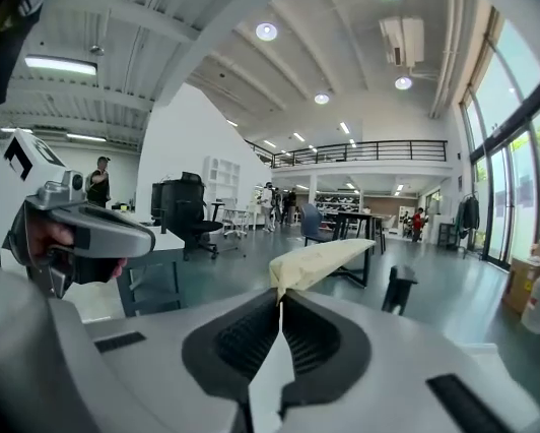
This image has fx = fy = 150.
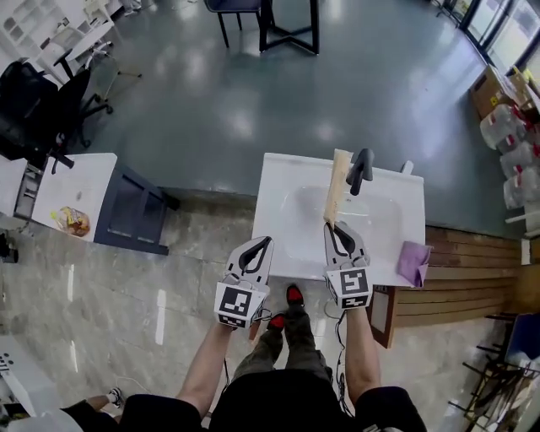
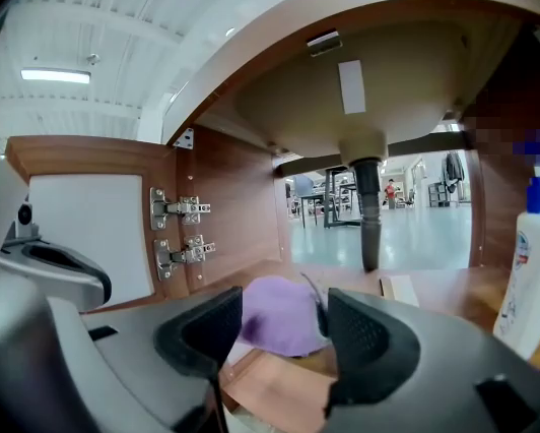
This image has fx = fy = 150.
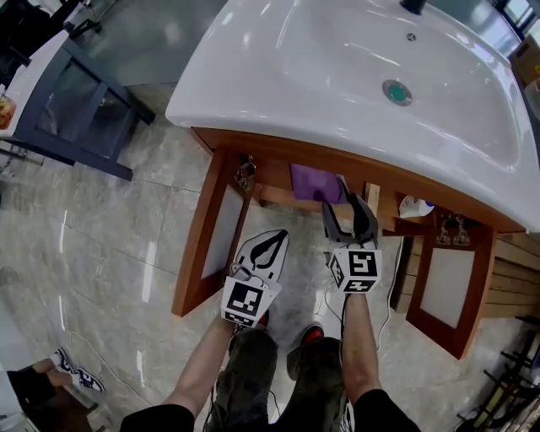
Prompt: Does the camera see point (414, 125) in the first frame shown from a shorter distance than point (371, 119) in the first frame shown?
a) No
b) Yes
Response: b)

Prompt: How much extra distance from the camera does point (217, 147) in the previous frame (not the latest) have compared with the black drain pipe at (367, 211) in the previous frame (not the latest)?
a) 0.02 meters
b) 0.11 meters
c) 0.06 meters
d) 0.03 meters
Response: b)

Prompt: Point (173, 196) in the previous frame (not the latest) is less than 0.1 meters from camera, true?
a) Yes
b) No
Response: b)

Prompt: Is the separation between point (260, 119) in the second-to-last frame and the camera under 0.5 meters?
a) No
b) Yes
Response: b)

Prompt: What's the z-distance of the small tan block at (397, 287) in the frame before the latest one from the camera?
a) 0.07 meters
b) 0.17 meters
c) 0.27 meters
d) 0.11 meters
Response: b)

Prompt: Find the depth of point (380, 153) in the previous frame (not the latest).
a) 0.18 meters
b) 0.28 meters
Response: a)

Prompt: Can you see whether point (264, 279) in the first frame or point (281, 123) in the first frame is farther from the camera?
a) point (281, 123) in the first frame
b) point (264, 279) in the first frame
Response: a)

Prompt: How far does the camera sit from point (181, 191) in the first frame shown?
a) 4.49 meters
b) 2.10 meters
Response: b)

